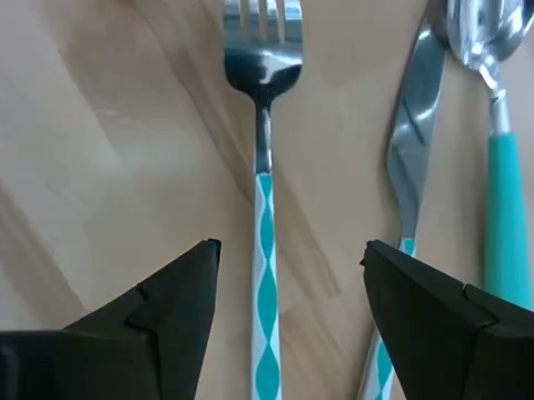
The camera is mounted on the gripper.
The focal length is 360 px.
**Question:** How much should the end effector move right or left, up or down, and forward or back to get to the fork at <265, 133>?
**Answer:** 0.010 m to the left, 0.028 m up and 0.048 m forward, gripper frame.

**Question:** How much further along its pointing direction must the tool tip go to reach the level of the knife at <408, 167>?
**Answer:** Approx. 0.059 m.

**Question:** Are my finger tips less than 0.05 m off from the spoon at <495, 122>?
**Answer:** no

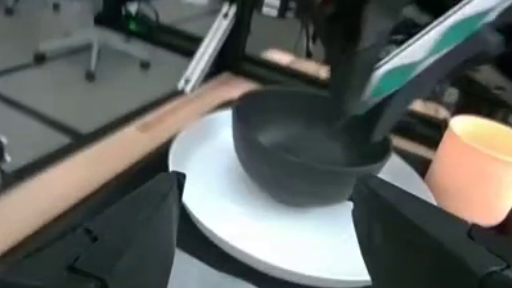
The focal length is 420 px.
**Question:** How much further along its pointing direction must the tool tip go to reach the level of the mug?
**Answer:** Approx. 0.248 m.

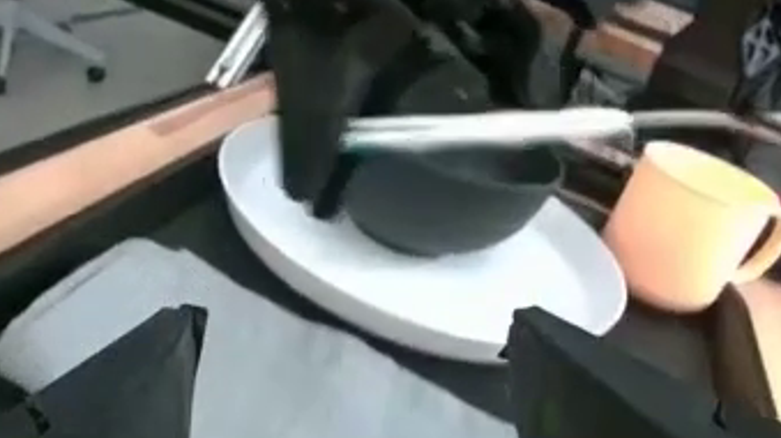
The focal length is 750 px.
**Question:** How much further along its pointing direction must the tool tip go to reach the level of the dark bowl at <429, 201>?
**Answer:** Approx. 0.278 m.

